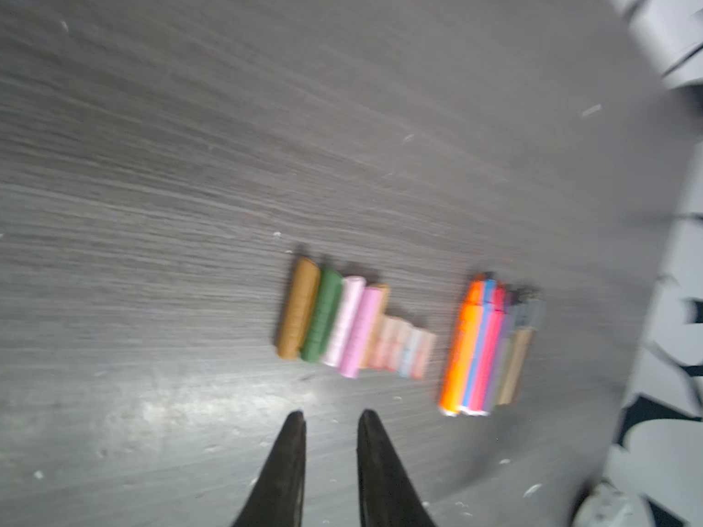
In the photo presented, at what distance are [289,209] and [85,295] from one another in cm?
10.9

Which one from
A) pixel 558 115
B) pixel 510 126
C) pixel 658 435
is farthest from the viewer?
pixel 658 435

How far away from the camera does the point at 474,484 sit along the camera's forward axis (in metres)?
0.36

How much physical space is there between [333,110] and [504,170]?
0.18m

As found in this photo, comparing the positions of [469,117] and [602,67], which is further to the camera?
[602,67]

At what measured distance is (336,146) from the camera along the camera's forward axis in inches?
7.53

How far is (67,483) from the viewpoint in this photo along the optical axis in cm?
14.5

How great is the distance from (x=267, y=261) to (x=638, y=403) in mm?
807

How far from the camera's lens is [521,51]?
0.892 ft

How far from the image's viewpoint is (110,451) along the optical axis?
153 millimetres

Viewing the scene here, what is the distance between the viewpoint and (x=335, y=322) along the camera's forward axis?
20.1 centimetres

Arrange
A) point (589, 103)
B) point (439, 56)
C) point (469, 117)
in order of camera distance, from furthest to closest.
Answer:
point (589, 103)
point (469, 117)
point (439, 56)

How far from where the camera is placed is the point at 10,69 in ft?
0.35

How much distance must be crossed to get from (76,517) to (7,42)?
8.10 inches

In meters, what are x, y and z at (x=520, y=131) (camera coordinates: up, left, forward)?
(0.114, -0.153, 0.291)

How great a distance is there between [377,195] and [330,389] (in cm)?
13.4

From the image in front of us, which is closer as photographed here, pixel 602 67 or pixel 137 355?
pixel 137 355

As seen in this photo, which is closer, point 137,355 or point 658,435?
point 137,355

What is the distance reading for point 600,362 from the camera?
0.51 m

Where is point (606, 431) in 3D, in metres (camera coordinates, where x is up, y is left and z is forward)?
(-0.275, -0.442, 0.582)

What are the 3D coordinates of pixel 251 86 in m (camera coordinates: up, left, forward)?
(0.088, 0.054, 0.157)

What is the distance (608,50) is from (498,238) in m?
0.25

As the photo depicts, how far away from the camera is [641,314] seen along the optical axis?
569 millimetres
